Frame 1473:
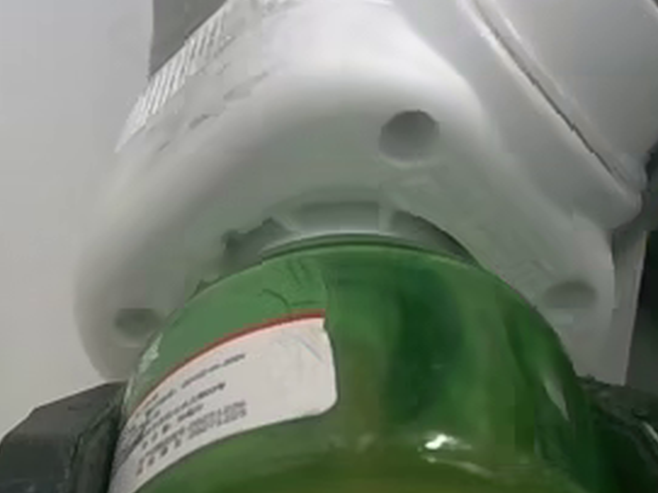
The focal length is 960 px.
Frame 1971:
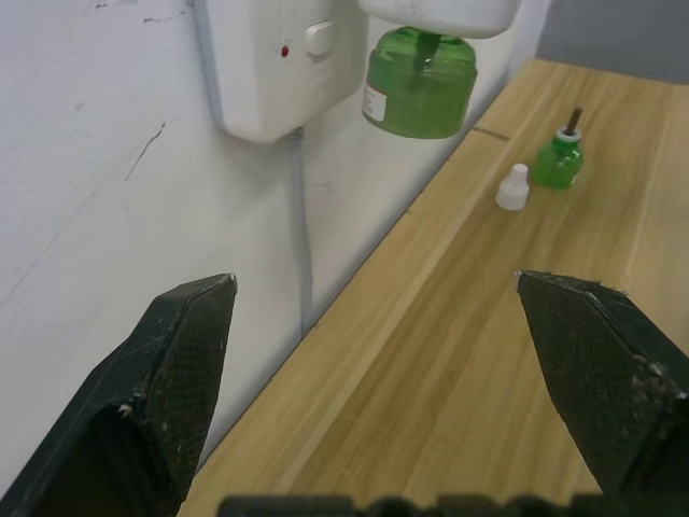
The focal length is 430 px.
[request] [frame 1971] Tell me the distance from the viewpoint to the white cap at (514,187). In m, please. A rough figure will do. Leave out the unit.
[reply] 0.40
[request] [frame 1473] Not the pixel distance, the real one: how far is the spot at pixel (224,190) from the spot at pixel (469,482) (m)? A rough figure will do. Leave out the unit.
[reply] 0.04
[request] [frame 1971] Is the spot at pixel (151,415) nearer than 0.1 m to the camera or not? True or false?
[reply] True
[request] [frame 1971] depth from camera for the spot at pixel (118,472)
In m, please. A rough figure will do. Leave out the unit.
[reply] 0.06
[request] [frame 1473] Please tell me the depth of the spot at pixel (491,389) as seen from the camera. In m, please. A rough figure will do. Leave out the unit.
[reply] 0.07
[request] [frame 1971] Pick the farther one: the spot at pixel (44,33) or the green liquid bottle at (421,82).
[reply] green liquid bottle at (421,82)
